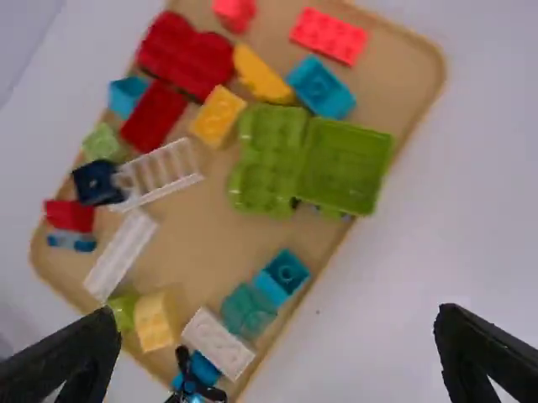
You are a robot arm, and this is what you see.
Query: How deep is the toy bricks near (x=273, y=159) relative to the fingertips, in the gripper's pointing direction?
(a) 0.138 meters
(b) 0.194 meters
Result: b
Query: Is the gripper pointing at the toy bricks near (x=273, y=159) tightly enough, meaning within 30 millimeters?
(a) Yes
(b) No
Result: a
